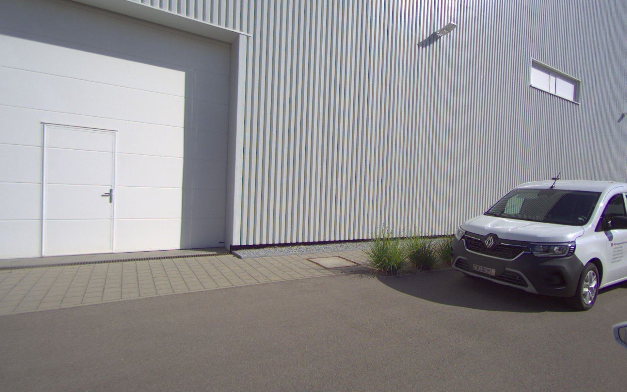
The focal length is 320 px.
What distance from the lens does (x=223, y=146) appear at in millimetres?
7186

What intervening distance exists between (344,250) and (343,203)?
1.30 m

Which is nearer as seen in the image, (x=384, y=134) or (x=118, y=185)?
(x=118, y=185)

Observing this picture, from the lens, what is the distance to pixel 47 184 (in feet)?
18.5

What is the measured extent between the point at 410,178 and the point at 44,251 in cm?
853

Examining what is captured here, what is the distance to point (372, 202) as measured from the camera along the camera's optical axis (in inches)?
341

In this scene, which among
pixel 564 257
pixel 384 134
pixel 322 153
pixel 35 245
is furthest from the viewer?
pixel 384 134

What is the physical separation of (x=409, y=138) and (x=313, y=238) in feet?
13.5

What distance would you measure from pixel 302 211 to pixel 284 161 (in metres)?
1.20

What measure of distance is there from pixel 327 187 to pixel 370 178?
4.54 ft

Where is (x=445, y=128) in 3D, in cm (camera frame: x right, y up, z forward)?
(407, 209, 1009)

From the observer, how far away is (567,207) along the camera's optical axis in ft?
19.5

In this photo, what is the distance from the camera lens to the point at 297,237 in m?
7.48

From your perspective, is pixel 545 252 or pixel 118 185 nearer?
pixel 545 252

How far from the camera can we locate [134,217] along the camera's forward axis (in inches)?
250

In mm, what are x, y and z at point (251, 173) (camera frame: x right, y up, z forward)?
(-1381, 515, 6870)

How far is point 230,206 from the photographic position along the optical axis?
6.83m

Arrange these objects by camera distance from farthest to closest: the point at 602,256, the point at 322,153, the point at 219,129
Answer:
the point at 322,153 > the point at 219,129 > the point at 602,256

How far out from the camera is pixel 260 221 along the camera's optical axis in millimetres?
7002

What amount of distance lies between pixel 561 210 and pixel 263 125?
606cm

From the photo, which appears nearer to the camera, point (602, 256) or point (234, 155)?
point (602, 256)

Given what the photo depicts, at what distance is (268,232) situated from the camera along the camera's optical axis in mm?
7090

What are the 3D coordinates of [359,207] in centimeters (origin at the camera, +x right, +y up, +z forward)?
(114, -23, 841)
